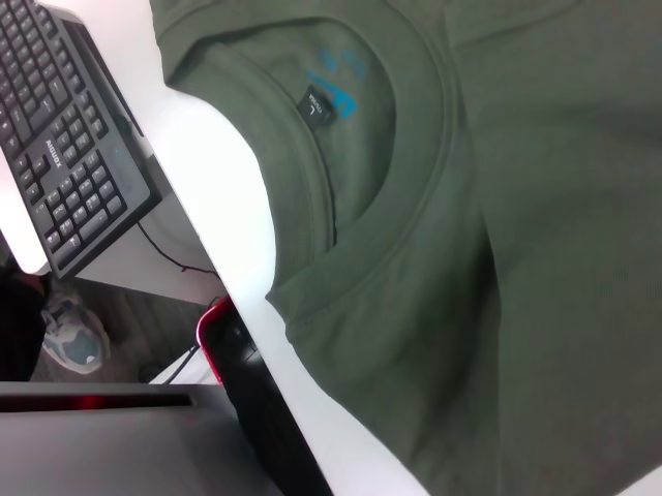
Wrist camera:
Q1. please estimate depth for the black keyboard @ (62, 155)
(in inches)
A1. 23.3 in

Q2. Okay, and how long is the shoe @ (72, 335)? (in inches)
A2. 5.6 in

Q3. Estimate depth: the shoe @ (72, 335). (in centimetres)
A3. 111.2 cm

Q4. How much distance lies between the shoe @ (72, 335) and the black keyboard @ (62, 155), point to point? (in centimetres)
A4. 60.9 cm

